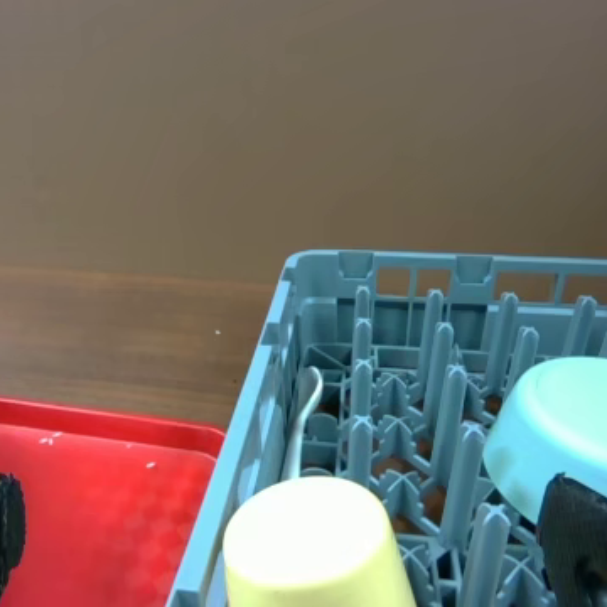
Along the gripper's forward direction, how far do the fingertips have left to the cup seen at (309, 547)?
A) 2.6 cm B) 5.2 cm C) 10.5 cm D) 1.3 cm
B)
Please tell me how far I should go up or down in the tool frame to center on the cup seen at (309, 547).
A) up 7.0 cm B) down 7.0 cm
B)
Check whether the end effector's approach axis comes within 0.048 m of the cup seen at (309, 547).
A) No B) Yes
A)
